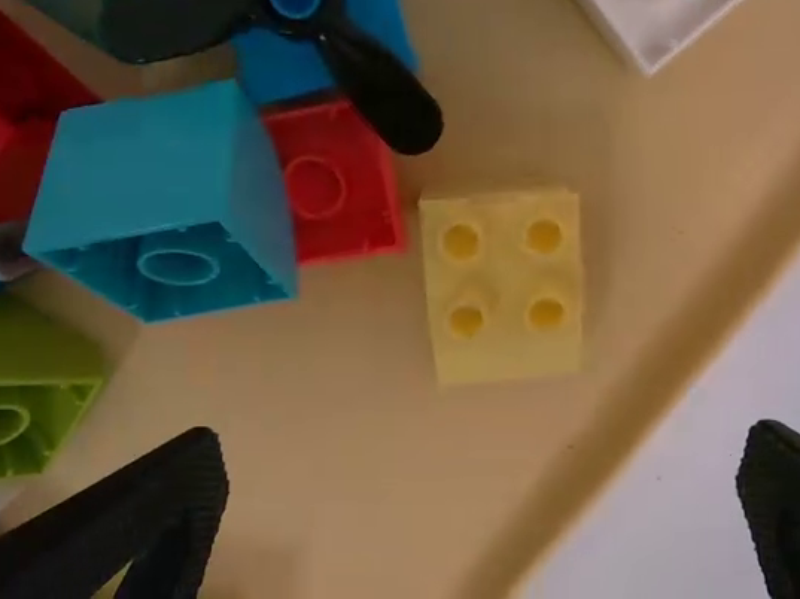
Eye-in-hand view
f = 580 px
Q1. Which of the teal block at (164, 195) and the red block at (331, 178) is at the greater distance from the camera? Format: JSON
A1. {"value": "red block"}

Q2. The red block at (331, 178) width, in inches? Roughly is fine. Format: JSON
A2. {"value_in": 1}

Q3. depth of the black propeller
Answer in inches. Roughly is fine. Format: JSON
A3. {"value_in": 4}

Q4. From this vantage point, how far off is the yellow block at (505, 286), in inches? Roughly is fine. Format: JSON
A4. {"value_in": 5}

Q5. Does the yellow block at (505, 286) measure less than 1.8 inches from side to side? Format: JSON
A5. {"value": true}

